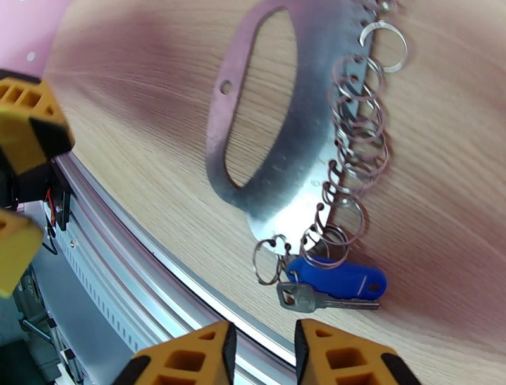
> If the blue key located at 338,281 and the metal rail located at 157,271 were lined up directly in front of the lens without changing how far each is from it, which would stay fully visible, the blue key located at 338,281 or the metal rail located at 157,271?
The blue key.
> Scanning the photo from the right edge inward, does the metal rail located at 157,271 show up later than the blue key located at 338,281?
Yes.
> If x increases rightward in the image, is the image x of the metal rail located at 157,271 minus the image x of the blue key located at 338,281 negative or positive?
Negative.
